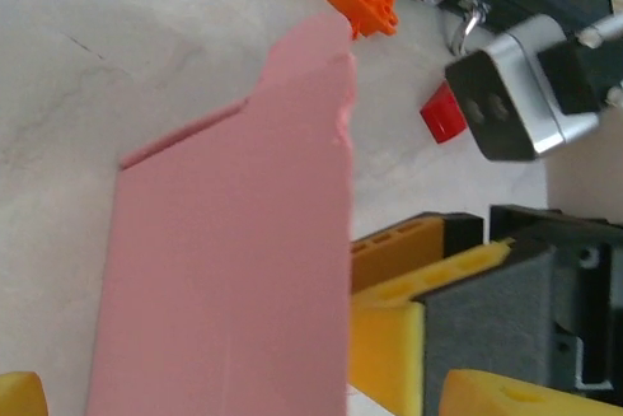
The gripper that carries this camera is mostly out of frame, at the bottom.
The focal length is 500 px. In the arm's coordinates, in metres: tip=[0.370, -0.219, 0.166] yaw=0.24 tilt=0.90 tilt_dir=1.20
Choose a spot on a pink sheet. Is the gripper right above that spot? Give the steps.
Pink sheet: at (218, 406)
Spot straight below the gripper: (38, 363)
Offset right in the picture ≈ 0.021 m
Offset up in the picture ≈ -0.007 m
Picture right, in the arm's axes = (cos(yaw), sin(yaw)) = (cos(0.24), sin(0.24)) = (0.971, 0.238)
Picture up, in the arm's axes = (-sin(yaw), cos(yaw)) = (-0.238, 0.971)
Move = offset right · picture right + offset up · picture up = 0.021 · (0.971, 0.238) + (-0.007) · (-0.238, 0.971) = (0.022, -0.002) m
Target = tip + move = (0.370, -0.219) + (0.022, -0.002) = (0.392, -0.221) m
Distance to move = √(0.022² + (-0.002)²) = 0.022 m
Lined up (within 0.02 m)? 0.022 ≥ 0.02, so no
